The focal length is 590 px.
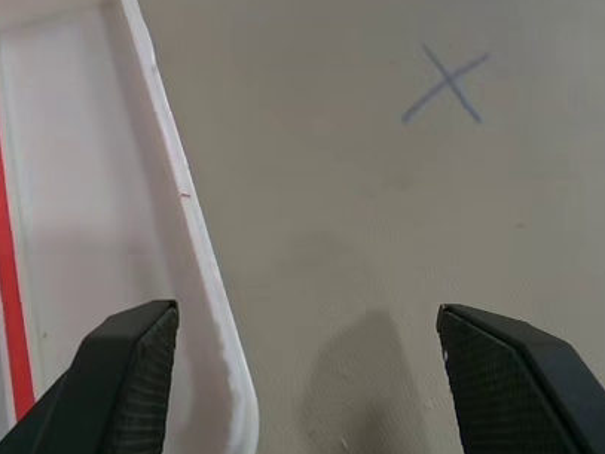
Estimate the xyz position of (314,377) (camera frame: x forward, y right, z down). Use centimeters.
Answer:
(10.6, 0.2, 2.8)

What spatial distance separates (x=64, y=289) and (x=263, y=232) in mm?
42

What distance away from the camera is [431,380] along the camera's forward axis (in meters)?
0.106

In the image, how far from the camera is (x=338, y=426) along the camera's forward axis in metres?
0.101

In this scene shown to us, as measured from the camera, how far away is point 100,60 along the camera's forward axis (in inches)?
5.79

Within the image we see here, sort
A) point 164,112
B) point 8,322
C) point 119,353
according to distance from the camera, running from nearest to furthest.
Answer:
1. point 119,353
2. point 8,322
3. point 164,112

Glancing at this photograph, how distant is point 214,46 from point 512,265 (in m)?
0.089

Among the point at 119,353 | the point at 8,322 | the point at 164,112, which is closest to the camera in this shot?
the point at 119,353

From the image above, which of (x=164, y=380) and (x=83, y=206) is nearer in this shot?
(x=164, y=380)

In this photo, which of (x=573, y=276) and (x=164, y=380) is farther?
(x=573, y=276)

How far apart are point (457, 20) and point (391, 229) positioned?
6.7 centimetres

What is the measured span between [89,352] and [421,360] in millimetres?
60

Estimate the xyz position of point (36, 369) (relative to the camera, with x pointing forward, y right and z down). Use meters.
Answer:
(0.104, -0.049, 0.026)

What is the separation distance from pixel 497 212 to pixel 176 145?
0.069m

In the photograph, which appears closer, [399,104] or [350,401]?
[350,401]

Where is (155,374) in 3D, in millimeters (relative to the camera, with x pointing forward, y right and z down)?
(89, -23, 23)

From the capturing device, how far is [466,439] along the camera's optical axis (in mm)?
94

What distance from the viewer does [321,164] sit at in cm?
13.2

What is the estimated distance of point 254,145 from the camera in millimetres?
135

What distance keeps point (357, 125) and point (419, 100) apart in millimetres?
17

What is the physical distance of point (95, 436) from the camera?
0.062 meters

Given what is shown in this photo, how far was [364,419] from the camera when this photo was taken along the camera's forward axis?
10.2 centimetres

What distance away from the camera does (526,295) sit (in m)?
0.115
